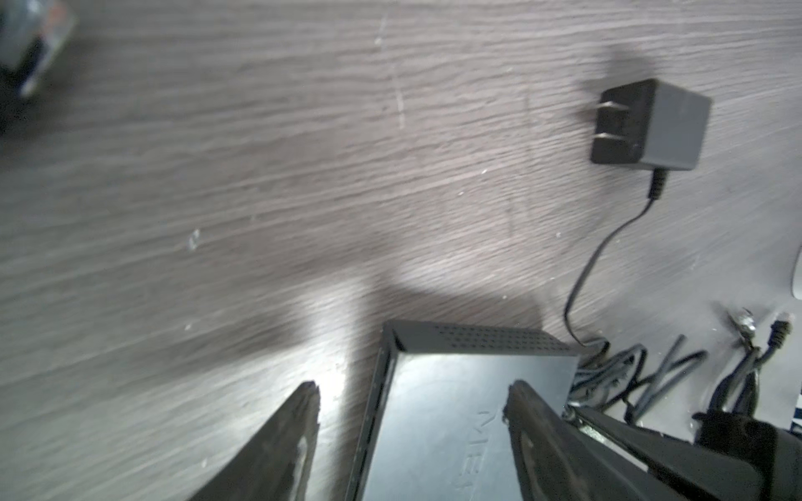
how far do I still have to push forward to be even with the adapter at column 653, row 115
(in inches) No need to be exact. Answer in JSON.
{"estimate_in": 3}
For alignment with the adapter at column 653, row 115, how should the TCP move across and up or down in its own frame, in inches? No need to be exact. Answer in JSON. Positive means right and down.
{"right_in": 4, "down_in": -3}
